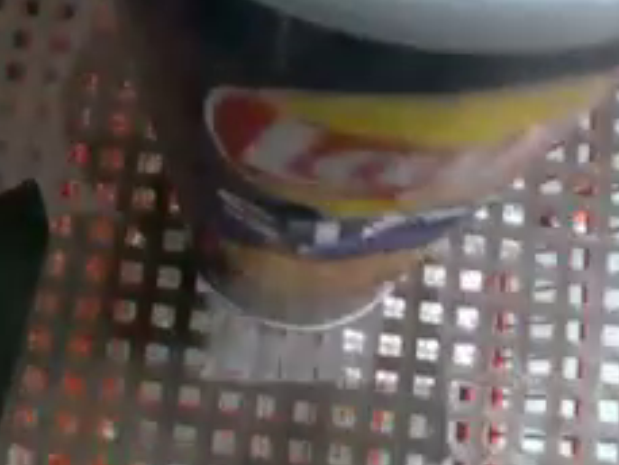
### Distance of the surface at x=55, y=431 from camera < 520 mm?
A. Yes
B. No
A

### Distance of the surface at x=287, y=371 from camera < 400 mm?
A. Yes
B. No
A

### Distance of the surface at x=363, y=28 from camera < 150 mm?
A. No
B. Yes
B

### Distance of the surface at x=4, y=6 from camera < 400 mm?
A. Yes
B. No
A

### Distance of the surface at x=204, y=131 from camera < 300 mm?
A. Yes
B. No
A

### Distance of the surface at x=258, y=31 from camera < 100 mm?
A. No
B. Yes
B

